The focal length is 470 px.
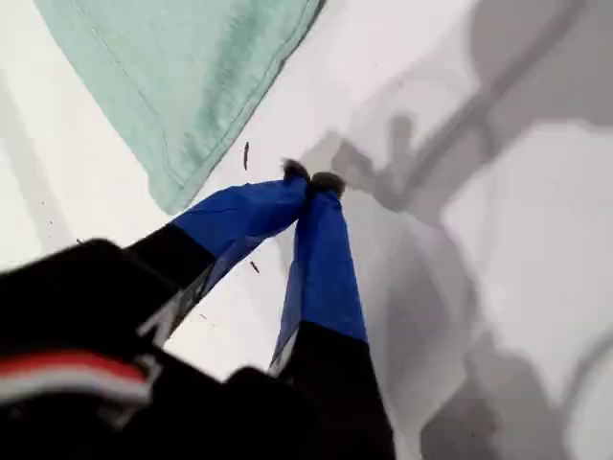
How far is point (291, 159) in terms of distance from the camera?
18.0 centimetres

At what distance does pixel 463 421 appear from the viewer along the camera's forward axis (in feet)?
0.548

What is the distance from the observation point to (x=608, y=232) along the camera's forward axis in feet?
0.409

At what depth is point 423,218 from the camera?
0.506 ft

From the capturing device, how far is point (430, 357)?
0.168 meters

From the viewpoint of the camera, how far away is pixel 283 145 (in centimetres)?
18.1

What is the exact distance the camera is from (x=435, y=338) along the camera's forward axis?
0.541 ft
